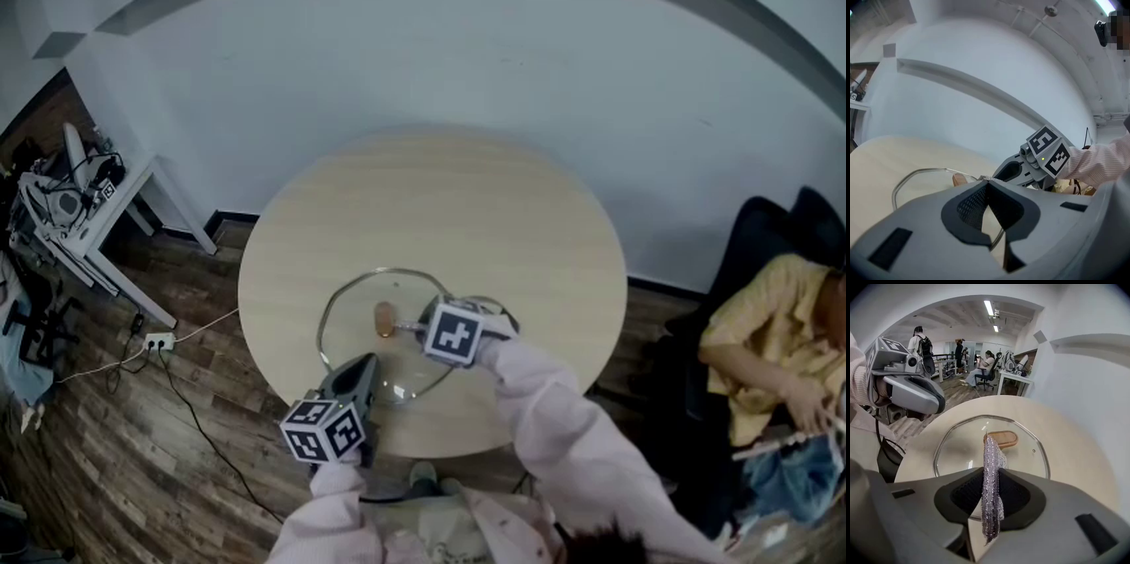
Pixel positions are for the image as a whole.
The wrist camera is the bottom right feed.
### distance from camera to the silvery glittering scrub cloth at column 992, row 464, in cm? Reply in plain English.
9.9cm from the camera.

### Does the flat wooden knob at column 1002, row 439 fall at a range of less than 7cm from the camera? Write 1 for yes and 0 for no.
0

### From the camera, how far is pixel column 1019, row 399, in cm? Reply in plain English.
Pixel column 1019, row 399 sits about 50.4cm away.

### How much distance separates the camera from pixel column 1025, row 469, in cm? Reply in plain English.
The depth is 18.6cm.

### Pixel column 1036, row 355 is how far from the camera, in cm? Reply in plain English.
119.6cm, roughly.

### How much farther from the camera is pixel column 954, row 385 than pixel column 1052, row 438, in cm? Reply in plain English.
231.6cm behind.

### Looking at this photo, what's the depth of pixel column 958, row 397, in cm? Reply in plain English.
Maybe 201.5cm.

